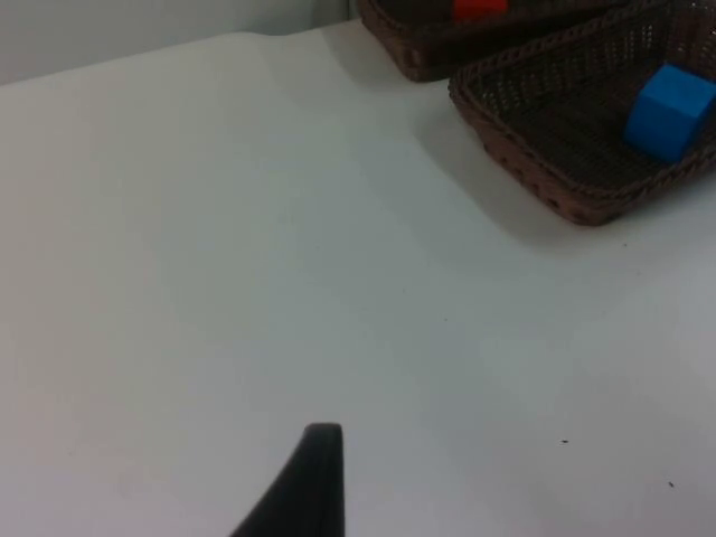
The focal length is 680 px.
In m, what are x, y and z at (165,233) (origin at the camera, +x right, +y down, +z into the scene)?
(-0.156, -0.038, 0.546)

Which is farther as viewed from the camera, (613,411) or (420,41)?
(420,41)

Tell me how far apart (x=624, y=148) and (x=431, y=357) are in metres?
0.268

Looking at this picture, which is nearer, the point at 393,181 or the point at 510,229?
the point at 510,229

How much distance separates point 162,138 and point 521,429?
0.405 m

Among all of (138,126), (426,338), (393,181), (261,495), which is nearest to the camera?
(261,495)

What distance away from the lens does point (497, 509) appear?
1.314ft

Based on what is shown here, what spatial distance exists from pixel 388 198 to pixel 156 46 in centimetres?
32.4

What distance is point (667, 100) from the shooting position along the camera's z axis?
547 millimetres

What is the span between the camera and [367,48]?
71.2cm

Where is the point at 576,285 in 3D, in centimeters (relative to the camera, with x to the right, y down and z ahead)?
(15.8, 0.4, 50.7)

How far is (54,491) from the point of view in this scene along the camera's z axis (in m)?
0.409

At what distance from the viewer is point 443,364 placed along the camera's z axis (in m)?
0.464

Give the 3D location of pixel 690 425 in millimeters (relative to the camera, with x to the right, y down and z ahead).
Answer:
(206, 91, 434)

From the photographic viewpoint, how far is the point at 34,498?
0.406 metres

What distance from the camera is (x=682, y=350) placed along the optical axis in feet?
1.541

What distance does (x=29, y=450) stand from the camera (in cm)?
42.6

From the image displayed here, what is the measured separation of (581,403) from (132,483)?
11.13 inches

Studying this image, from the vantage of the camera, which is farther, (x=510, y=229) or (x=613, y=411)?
(x=510, y=229)

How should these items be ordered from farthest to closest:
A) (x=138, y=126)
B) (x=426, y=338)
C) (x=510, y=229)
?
(x=138, y=126), (x=510, y=229), (x=426, y=338)

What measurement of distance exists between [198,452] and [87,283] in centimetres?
17.0

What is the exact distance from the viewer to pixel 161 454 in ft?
1.393

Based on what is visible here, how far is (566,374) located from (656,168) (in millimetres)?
218
